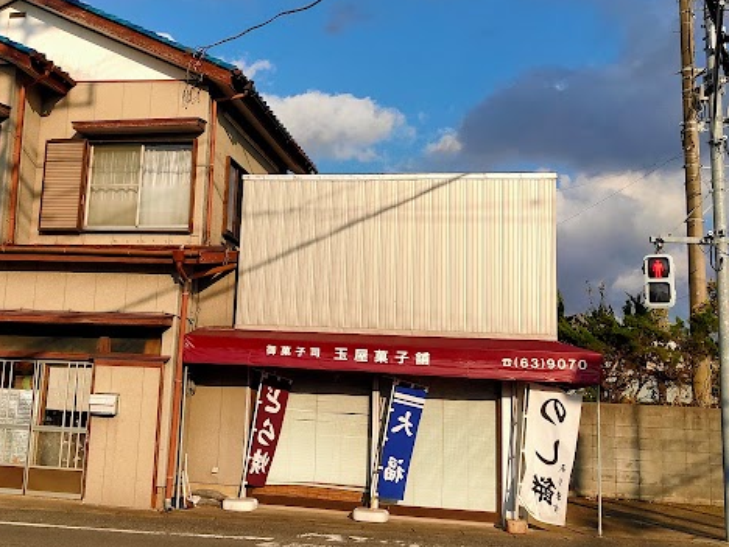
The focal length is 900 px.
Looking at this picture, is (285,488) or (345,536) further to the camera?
(285,488)

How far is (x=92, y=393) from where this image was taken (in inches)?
572

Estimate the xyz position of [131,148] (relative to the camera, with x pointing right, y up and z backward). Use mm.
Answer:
(-4205, 2245, -15899)

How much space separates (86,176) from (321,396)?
5.74 meters

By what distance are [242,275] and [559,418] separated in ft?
19.3

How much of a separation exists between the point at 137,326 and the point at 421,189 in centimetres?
541

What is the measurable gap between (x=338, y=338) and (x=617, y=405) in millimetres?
6896

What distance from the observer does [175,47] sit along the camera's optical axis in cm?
1549

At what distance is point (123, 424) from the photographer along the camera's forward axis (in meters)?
14.4

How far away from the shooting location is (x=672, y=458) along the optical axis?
18.8 m

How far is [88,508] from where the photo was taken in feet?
46.3

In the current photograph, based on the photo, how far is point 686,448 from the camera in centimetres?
1873

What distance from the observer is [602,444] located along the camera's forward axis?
19.4 m

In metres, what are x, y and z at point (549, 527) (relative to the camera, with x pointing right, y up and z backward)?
(2.83, -3.92, -14.74)

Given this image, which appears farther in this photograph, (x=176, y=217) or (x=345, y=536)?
(x=176, y=217)

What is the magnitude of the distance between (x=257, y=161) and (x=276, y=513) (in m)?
7.61

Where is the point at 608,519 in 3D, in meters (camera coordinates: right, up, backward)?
(4.04, -4.10, -16.03)

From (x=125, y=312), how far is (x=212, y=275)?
159 cm

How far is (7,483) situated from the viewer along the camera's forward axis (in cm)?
1484

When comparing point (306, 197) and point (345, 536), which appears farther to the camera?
point (306, 197)

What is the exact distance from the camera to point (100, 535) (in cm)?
1181
